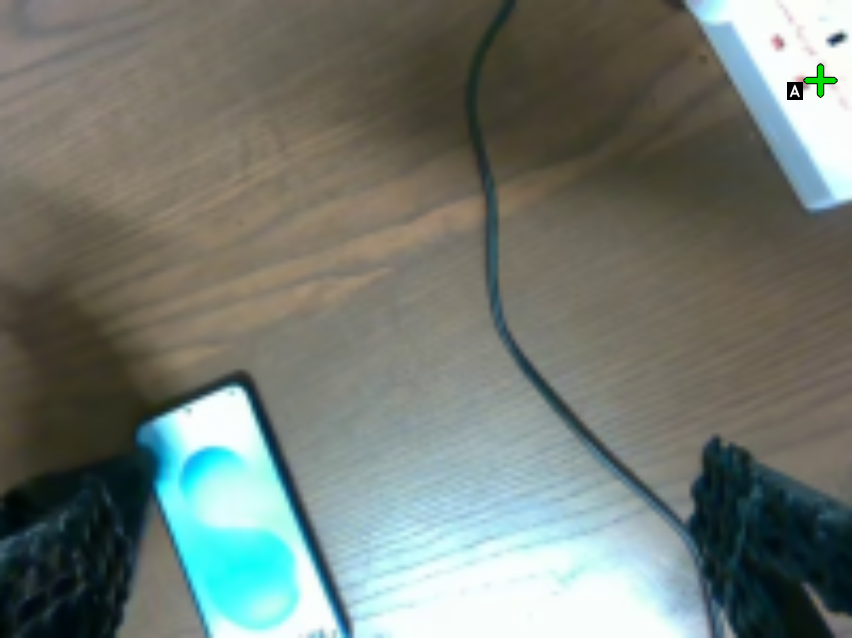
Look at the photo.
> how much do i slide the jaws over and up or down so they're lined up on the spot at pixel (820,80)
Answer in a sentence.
Slide 19.7cm right and 6.1cm up.
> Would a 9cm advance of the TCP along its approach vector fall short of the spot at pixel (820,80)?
Yes.
